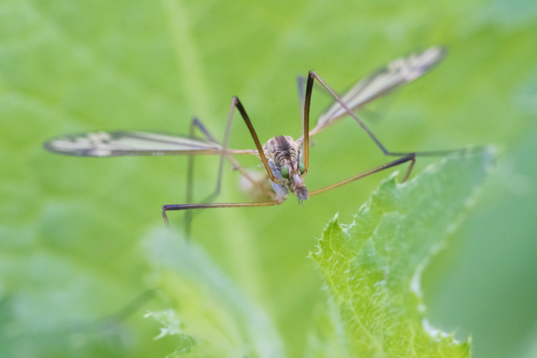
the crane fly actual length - 0.038 m
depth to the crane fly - 0.071 m
